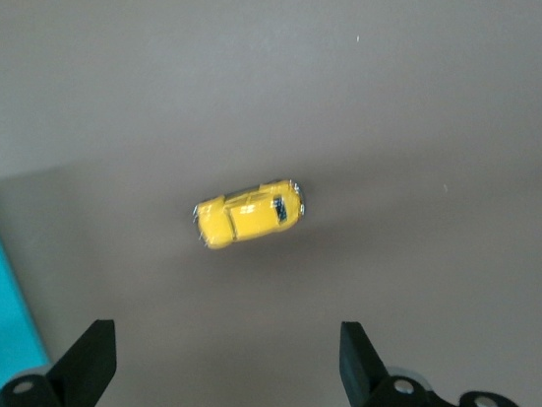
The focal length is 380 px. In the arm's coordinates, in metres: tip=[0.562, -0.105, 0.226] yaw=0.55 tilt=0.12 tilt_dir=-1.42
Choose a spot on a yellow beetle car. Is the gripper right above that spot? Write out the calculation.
Yellow beetle car: pixel (252, 213)
Spot straight below the gripper: (253, 208)
Offset right in the picture ≈ -0.001 m
Offset up in the picture ≈ -0.005 m
Picture right, in the arm's axes = (cos(yaw), sin(yaw)) = (cos(0.55), sin(0.55)) = (0.853, 0.523)
Picture up, in the arm's axes = (-sin(yaw), cos(yaw)) = (-0.523, 0.853)
Move = offset right × picture right + offset up × picture up = -0.001 × (0.853, 0.523) + (-0.005) × (-0.523, 0.853) = (0.002, -0.005) m
Target = tip + move = (0.562, -0.105) + (0.002, -0.005) = (0.564, -0.110) m
Distance to move = √(0.002² + (-0.005)²) = 0.005 m
Lined up (within 0.02 m)? 0.005 < 0.02, so yes
